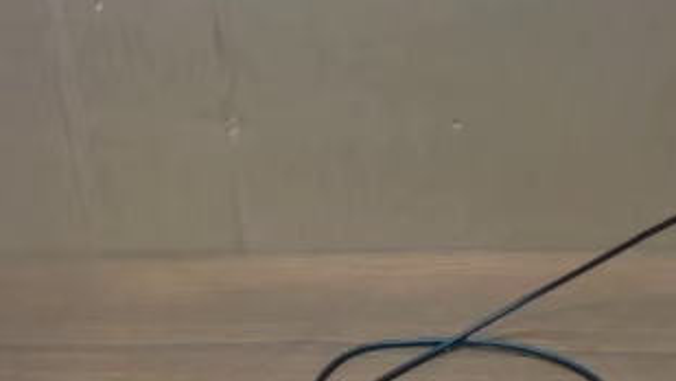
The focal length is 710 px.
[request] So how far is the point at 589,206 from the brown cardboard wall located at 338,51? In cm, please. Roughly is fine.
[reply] 25
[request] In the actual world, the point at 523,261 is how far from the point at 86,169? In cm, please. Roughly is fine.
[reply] 40
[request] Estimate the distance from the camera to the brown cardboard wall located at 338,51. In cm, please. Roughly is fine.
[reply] 60
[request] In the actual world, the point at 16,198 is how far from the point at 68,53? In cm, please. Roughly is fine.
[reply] 15
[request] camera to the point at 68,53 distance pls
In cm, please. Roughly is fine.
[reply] 63
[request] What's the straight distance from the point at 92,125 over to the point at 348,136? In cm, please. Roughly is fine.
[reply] 23
